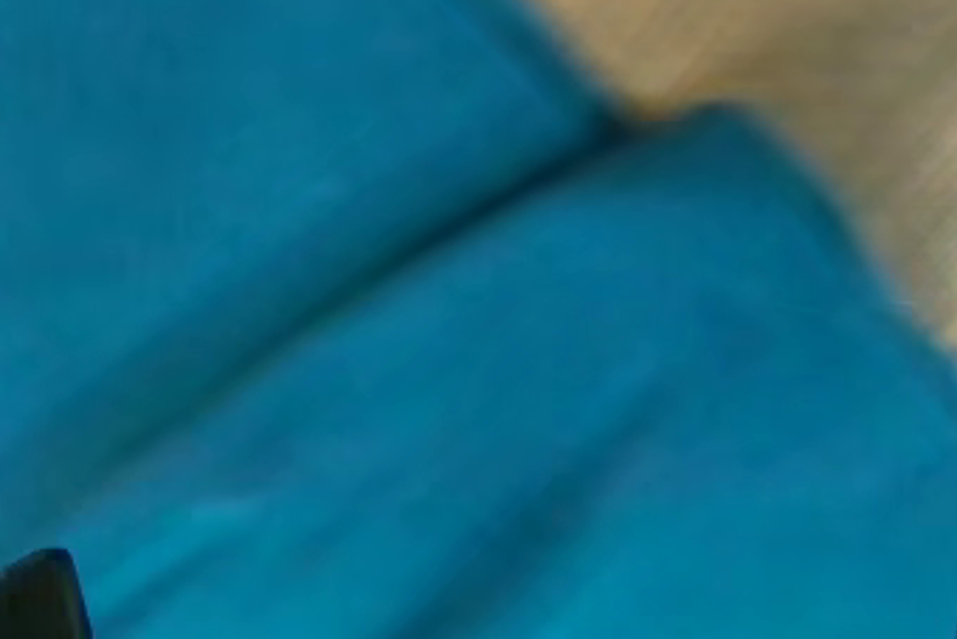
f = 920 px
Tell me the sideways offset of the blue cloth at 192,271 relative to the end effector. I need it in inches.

3.3 inches left

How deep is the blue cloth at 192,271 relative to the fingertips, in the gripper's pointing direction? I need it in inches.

4.8 inches

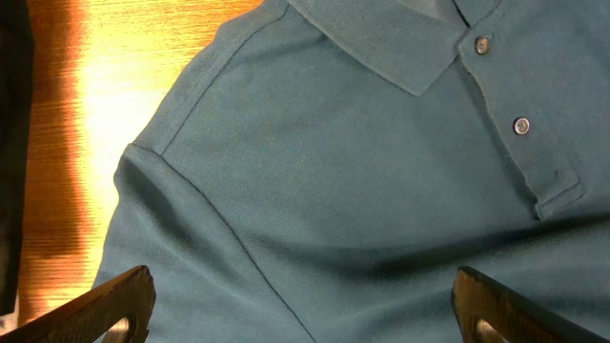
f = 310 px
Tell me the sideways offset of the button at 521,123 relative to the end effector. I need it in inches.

5.2 inches right

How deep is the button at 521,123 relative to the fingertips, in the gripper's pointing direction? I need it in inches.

4.3 inches

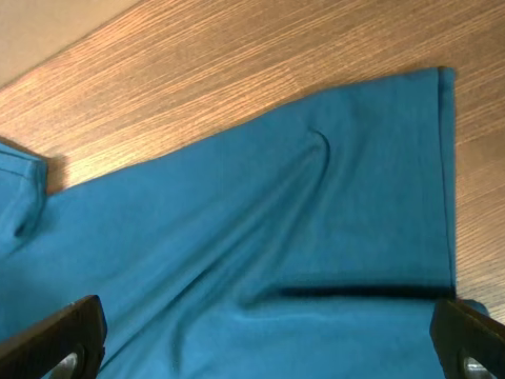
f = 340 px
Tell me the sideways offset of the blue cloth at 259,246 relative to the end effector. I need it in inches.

0.7 inches left

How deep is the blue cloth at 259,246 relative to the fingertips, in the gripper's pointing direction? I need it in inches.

8.4 inches

